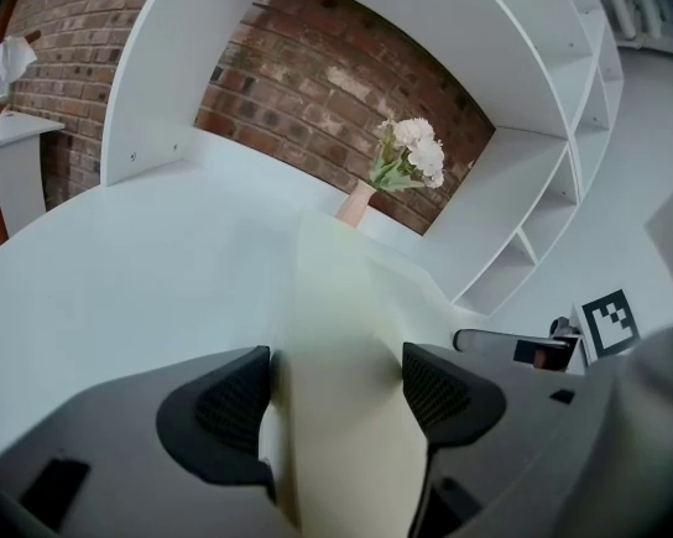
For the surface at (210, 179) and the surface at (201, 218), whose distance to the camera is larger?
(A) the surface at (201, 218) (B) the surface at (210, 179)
(B)
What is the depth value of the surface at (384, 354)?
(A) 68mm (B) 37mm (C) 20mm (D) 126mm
(D)
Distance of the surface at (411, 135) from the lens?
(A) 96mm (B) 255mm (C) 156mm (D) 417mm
(B)
